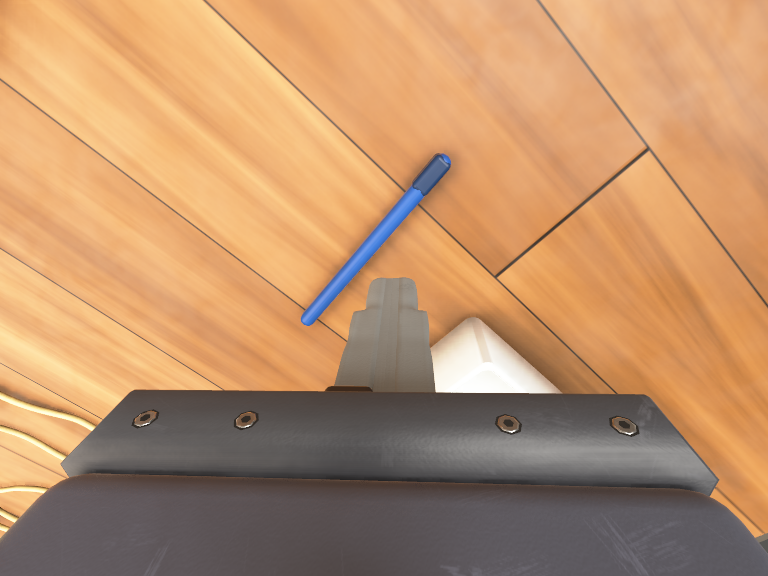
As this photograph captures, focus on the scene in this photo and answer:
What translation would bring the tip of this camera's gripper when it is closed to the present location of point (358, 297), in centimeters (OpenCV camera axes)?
(-2.4, 0.3, 11.3)

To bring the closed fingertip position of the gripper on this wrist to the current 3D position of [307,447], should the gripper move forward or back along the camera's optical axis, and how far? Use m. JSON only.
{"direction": "back", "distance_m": 0.099}

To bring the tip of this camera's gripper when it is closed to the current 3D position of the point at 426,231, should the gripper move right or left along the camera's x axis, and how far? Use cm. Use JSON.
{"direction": "right", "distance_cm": 2.5}

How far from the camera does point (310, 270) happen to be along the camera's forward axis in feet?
0.882

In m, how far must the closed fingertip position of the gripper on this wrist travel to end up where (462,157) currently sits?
0.117

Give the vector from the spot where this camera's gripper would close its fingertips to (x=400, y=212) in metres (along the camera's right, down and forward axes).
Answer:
(0.006, -0.053, 0.068)

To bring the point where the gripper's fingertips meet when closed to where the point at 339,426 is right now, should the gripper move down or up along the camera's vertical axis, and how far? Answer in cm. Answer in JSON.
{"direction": "down", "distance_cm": 2.2}

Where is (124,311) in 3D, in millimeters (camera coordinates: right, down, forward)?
(-212, 19, 294)

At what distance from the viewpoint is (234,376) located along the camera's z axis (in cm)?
31.9

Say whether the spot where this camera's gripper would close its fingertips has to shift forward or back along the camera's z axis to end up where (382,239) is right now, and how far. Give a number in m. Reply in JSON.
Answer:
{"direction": "forward", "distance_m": 0.078}

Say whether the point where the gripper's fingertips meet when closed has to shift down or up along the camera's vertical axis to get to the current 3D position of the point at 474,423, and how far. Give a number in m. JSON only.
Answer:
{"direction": "down", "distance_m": 0.021}

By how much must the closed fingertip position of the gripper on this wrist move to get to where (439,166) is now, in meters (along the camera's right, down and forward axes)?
(0.029, -0.078, 0.054)

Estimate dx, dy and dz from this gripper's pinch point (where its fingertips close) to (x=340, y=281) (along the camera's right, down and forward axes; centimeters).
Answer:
(-3.5, -0.9, 9.3)

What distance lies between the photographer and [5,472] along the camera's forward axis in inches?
15.72

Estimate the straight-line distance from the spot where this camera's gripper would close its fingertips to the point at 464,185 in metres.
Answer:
0.112

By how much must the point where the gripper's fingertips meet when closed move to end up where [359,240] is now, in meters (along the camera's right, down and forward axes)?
(-0.022, -0.038, 0.092)

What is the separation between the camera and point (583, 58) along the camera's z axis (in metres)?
0.201

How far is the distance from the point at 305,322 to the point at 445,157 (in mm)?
154
